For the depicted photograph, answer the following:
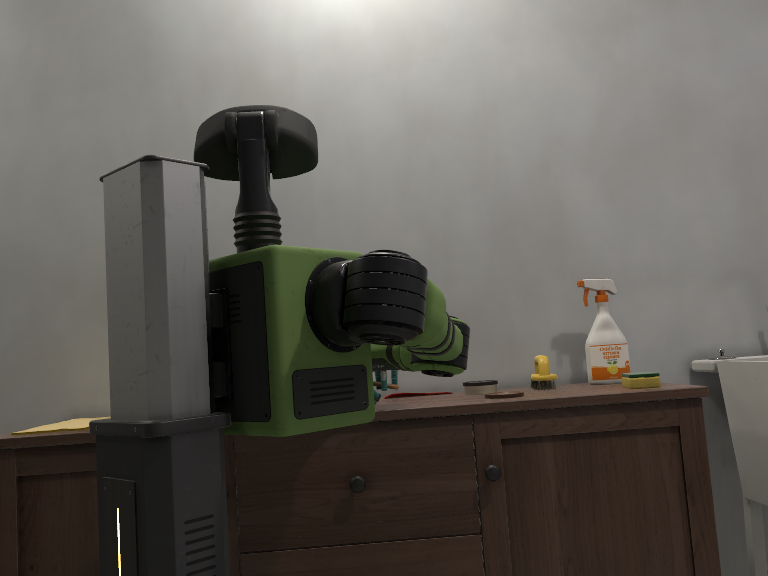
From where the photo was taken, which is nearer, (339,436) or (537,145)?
(339,436)

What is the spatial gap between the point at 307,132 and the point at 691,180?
1.36m

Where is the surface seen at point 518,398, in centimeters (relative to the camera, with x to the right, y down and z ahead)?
(28.8, 23.7, 150.5)

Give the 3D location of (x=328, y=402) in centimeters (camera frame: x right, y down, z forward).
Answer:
(-6.8, 14.0, 85.7)

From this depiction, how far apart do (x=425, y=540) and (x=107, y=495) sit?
79.5 centimetres

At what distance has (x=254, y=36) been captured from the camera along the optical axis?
1955 millimetres

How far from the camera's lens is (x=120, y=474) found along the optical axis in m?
0.79

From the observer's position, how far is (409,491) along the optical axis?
1.44 meters

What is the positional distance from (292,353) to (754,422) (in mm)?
1285

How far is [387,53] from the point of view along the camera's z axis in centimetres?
196.7

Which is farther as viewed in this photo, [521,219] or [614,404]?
[521,219]

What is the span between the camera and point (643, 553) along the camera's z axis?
146.0cm

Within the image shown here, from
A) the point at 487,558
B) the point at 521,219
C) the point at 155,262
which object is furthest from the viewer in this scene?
the point at 521,219

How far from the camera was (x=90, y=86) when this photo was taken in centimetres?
192.1

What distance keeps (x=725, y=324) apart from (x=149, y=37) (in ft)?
5.82

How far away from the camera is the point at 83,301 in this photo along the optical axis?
1863mm

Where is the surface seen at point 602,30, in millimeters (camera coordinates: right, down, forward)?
(623, -734, 2002)

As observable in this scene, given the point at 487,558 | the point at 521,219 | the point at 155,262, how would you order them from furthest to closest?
the point at 521,219, the point at 487,558, the point at 155,262

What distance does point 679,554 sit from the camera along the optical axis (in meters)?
1.46

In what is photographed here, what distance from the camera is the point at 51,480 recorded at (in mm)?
1422

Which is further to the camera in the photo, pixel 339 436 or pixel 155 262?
pixel 339 436

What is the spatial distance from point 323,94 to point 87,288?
82.5 centimetres

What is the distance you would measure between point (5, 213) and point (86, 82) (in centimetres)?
41.6
